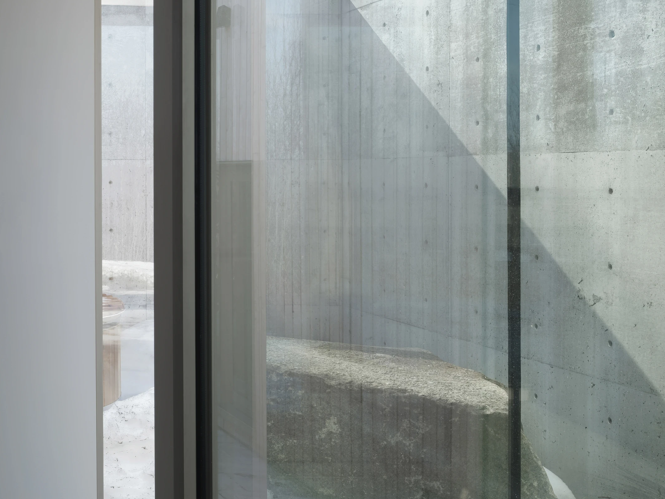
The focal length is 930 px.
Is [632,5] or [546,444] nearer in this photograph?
[632,5]

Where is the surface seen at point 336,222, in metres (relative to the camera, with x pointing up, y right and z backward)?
(0.02, 0.00, -0.78)

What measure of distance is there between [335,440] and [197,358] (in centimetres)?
80

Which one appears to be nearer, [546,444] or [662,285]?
[662,285]

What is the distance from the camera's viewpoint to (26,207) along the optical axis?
114 inches

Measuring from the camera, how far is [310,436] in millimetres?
878

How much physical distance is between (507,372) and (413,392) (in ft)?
0.49

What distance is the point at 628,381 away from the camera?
1.31 feet

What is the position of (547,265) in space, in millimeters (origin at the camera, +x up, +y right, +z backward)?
(-7, 103, -458)

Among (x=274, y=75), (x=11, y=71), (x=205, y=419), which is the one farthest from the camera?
(x=11, y=71)

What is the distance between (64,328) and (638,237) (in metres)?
2.74

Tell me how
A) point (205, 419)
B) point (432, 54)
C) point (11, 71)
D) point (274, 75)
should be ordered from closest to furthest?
point (432, 54) < point (274, 75) < point (205, 419) < point (11, 71)

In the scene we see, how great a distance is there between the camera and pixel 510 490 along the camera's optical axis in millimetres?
508

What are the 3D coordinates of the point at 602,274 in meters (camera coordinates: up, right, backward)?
(-0.01, 0.12, -0.41)

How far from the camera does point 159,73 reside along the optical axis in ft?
5.48

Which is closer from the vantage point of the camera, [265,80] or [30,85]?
[265,80]

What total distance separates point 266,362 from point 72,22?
2.17 metres

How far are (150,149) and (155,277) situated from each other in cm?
159

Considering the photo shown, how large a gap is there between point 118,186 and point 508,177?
2747 millimetres

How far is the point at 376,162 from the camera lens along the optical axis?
2.25 ft

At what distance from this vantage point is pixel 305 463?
89 centimetres

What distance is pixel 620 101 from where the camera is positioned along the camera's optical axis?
0.40m

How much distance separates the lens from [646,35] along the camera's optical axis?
0.38 metres
